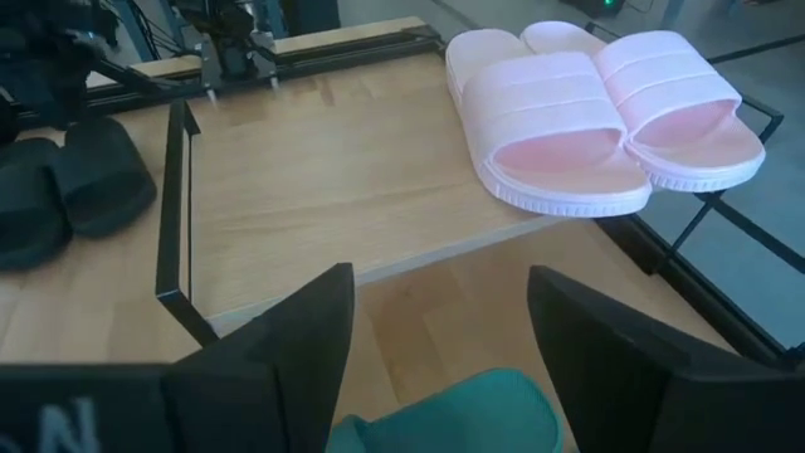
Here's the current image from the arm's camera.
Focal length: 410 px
**Question:** In the camera's view, which direction should the gripper travel to reach the pink slide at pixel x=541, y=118, left or right?
**Answer:** right

**Question:** Seen from the wrist camera, if a straight sideways move brings the gripper against the pink slide, which side of the pink slide, left or right, stays untouched?
**Answer:** right

